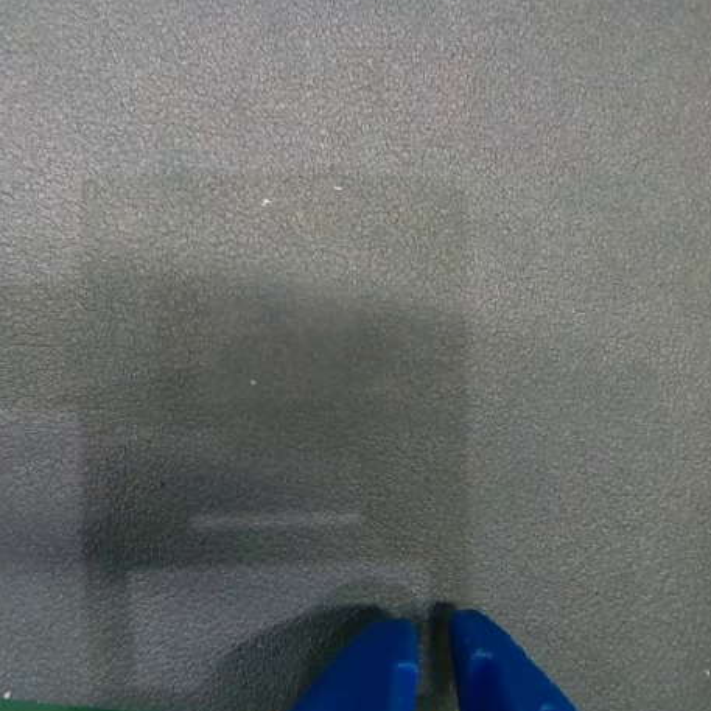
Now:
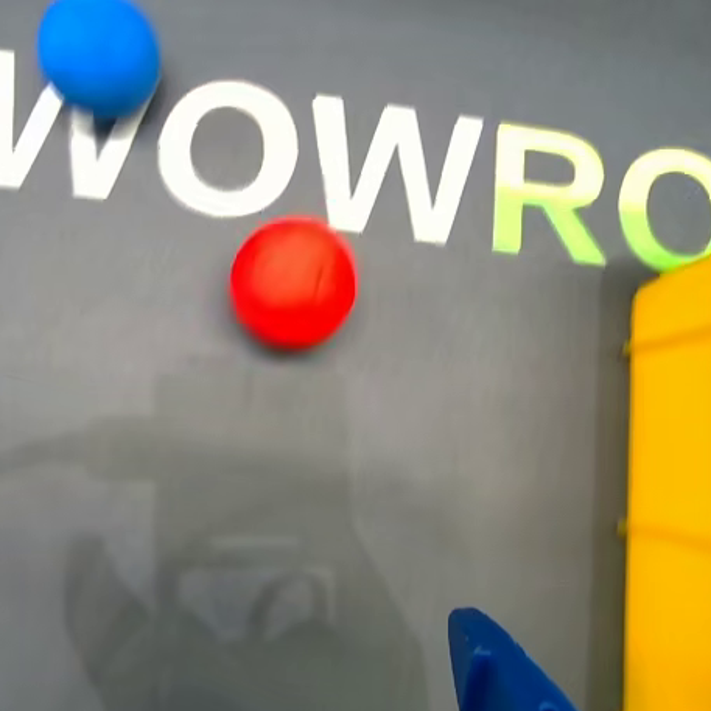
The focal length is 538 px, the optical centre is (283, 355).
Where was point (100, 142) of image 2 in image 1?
out of view
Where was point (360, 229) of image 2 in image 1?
out of view
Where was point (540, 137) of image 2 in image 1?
out of view
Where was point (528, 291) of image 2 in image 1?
out of view
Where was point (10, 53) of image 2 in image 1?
out of view
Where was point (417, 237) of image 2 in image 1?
out of view
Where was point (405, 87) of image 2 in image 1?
out of view
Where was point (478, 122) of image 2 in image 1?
out of view
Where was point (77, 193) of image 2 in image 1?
out of view
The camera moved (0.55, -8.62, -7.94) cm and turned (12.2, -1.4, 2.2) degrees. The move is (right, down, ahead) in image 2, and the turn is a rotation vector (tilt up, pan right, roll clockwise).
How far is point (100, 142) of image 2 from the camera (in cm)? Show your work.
In image 1: out of view, so can't triangulate
Depth ≈ 17.6 cm
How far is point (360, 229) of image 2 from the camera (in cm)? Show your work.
In image 1: out of view, so can't triangulate
Depth ≈ 17.8 cm
